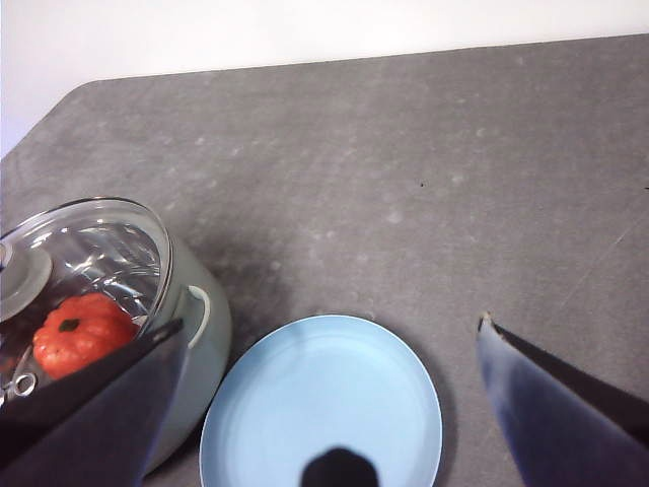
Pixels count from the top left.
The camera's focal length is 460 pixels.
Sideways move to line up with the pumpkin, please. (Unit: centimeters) 21.3 cm left
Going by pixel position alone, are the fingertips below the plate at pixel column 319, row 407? no
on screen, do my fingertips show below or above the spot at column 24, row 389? above
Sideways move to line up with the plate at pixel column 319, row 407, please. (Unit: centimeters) 1.0 cm left
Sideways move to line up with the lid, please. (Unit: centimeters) 22.7 cm left
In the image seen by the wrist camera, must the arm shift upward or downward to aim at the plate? down
